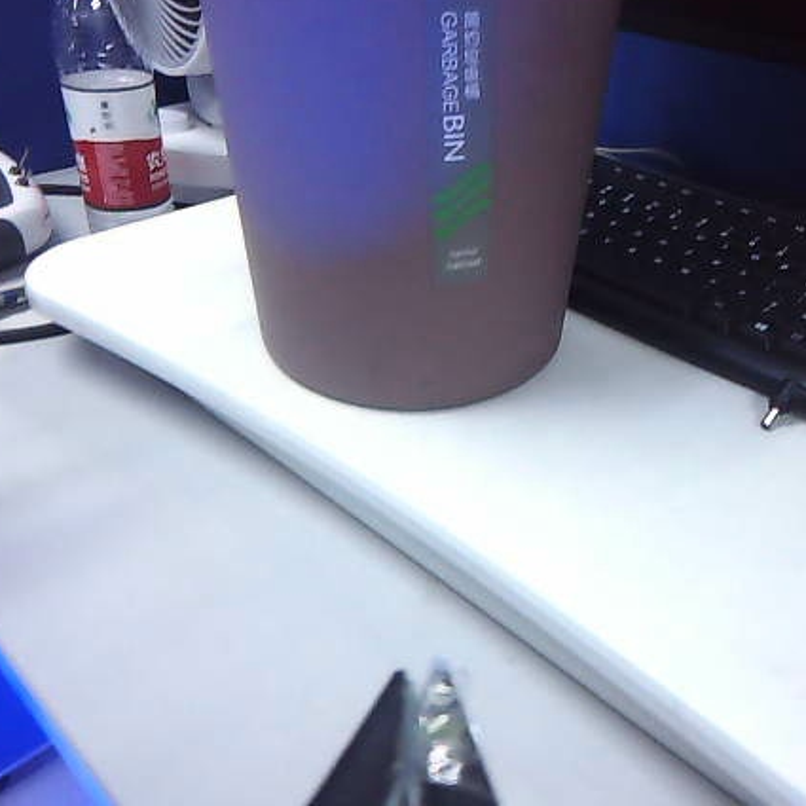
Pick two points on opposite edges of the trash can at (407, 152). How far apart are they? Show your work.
Physical size ≈ 15.9 cm
Edges: (230, 152), (590, 152)
Apparent size = 590 - 230 = 360 px
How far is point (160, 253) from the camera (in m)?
0.55
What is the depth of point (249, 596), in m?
0.37
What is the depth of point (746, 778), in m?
0.28
